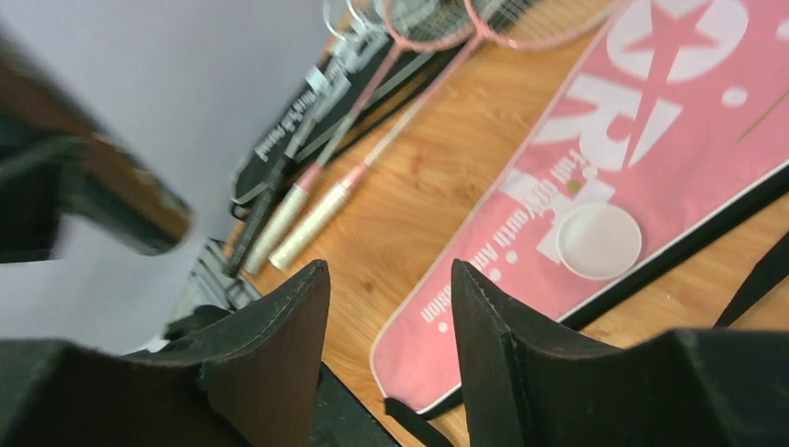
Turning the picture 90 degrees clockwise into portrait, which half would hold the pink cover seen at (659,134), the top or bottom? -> bottom
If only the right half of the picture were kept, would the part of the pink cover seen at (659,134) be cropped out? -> no
